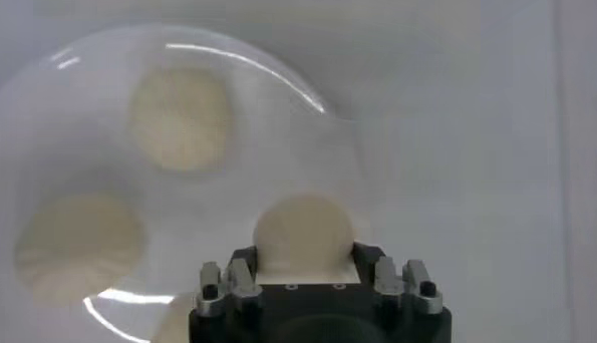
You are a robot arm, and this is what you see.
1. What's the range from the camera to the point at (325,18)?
315 mm
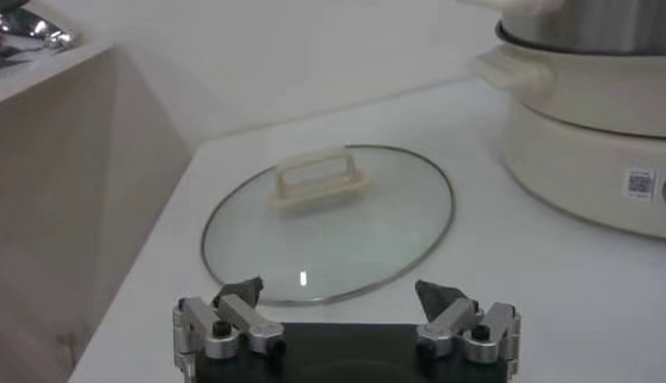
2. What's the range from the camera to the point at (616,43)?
253 mm
